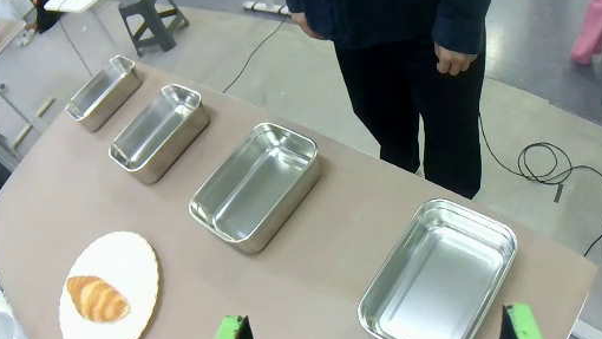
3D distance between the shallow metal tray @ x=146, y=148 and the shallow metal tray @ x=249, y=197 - 0.278 meters
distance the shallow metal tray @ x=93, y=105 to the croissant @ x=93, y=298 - 0.459 meters
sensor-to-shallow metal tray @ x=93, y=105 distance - 0.763 meters
